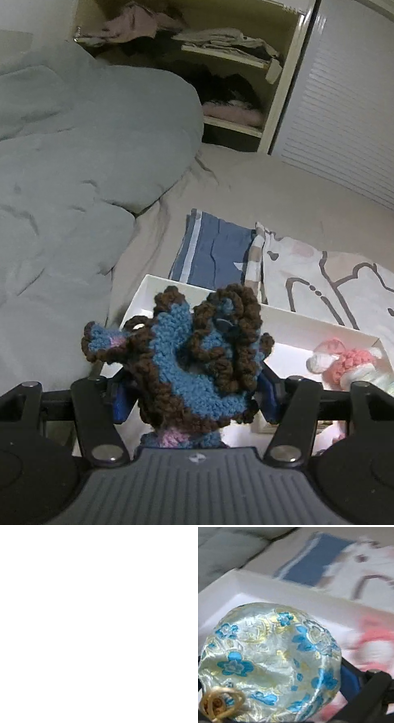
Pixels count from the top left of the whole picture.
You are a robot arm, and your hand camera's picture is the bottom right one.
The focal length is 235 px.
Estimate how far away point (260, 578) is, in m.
0.364
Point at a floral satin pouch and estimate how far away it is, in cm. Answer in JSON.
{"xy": [271, 660], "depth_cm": 11.3}
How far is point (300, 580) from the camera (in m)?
0.422
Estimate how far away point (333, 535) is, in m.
0.566
